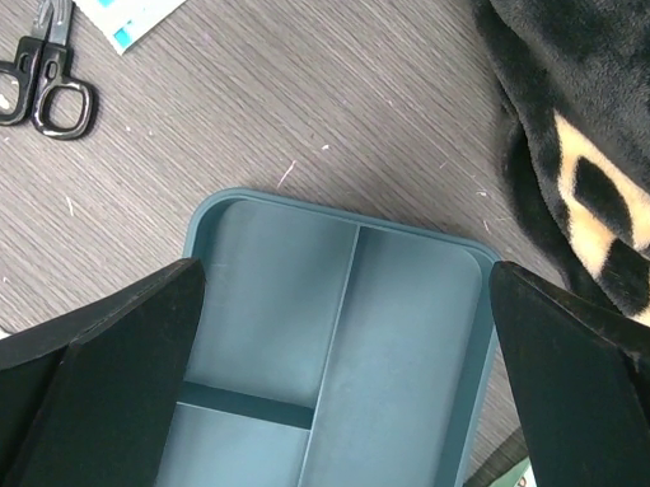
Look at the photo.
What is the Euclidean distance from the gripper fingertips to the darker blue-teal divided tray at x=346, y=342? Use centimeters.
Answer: 12.7 cm
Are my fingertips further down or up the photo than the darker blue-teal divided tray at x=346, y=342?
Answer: up
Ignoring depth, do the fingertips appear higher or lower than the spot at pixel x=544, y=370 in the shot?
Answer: higher
